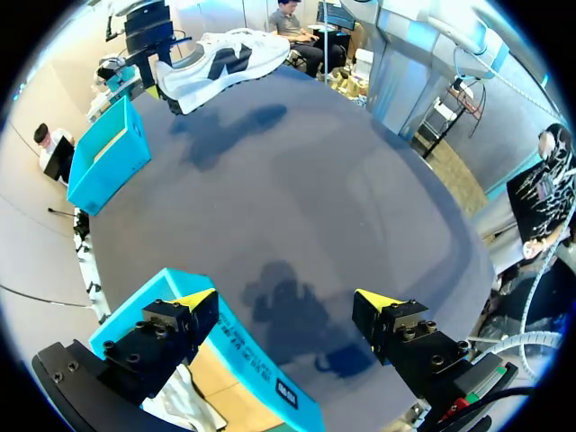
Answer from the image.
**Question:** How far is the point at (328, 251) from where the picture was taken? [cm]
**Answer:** Somewhere near 36.4 cm.

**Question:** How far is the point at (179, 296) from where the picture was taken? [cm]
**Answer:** Somewhere near 20.0 cm.

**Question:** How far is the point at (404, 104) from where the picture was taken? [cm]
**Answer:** Somewhere near 61.3 cm.

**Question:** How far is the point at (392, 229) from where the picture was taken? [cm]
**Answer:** Somewhere near 37.8 cm.

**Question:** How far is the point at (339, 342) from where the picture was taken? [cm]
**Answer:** Somewhere near 30.2 cm.

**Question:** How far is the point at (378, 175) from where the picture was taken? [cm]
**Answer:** Somewhere near 42.5 cm.

